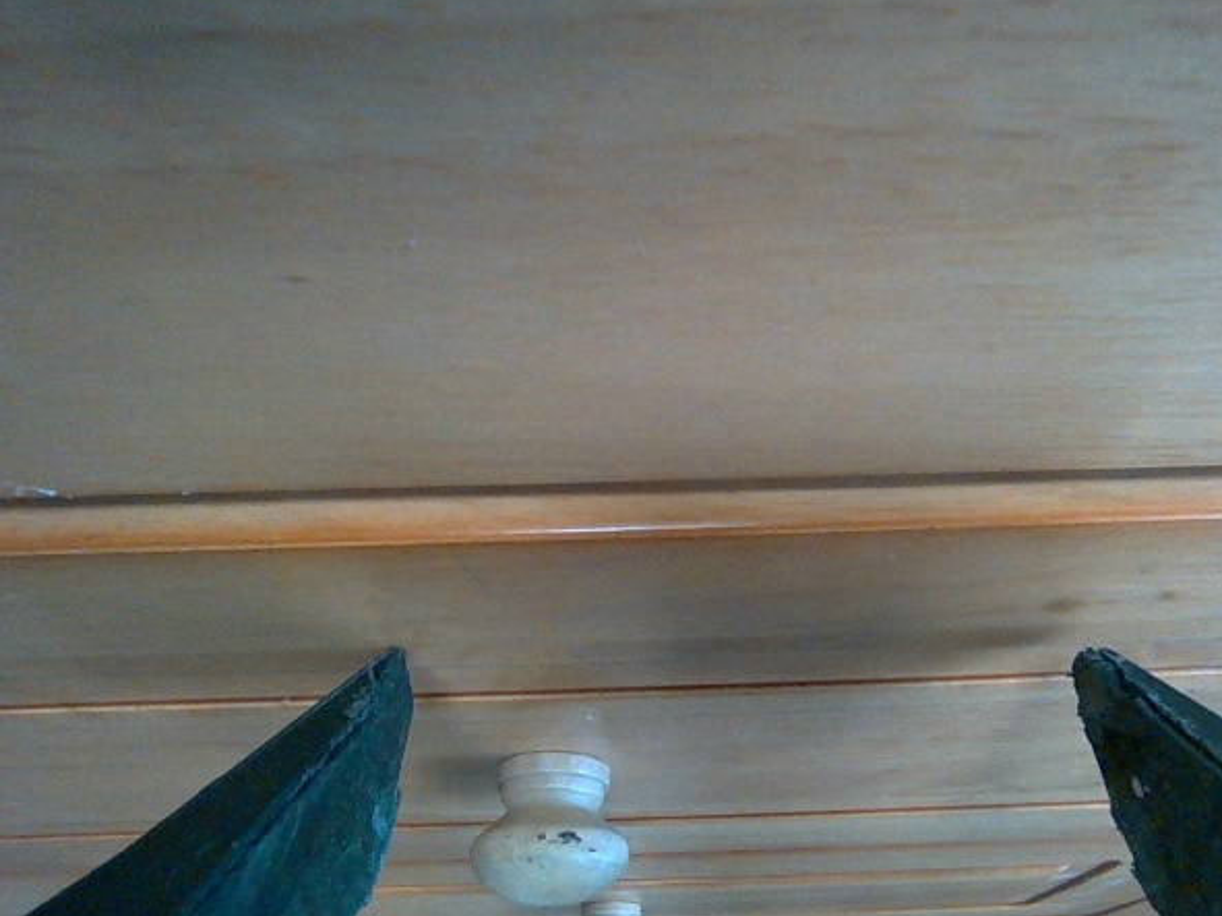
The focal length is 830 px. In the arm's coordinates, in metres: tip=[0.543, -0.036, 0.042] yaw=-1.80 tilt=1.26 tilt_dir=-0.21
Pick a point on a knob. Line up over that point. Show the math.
Knob: at (548, 826)
Where the gripper would land: (727, 665)
Error right in the image: about -0.027 m
Error up in the image: about -0.007 m
Image right, in the arm's axes = (cos(yaw), sin(yaw)) = (cos(-1.80), sin(-1.80)) = (-0.227, -0.974)
Image up, in the arm's axes = (-sin(yaw), cos(yaw)) = (0.974, -0.227)
Move = error right * image right + error up * image up = -0.027 * (-0.227, -0.974) + (-0.007) * (0.974, -0.227) = (-0.001, 0.028) m
Target = tip + move = (0.543, -0.036) + (-0.001, 0.028) = (0.542, -0.008) m
Length of the move = sqrt((-0.001)^2 + 0.028^2) = 0.028 m
Lined up before the move (within 0.02 m)? 0.028 >= 0.02, so no
